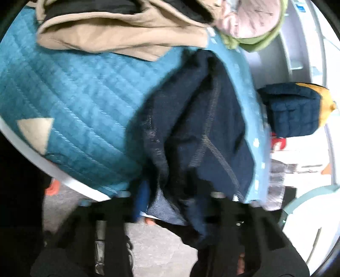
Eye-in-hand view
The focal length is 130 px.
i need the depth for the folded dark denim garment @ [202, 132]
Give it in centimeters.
It's roughly 14.5 centimeters from the lens.
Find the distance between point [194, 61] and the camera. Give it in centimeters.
It's roughly 15.6 centimeters from the lens.
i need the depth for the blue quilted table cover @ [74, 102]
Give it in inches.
I'd say 3.0 inches.
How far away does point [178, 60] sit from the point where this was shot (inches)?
Maybe 6.5 inches.
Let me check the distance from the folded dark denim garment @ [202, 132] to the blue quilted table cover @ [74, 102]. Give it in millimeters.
Looks like 130 millimeters.
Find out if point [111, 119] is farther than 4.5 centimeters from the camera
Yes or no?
Yes.
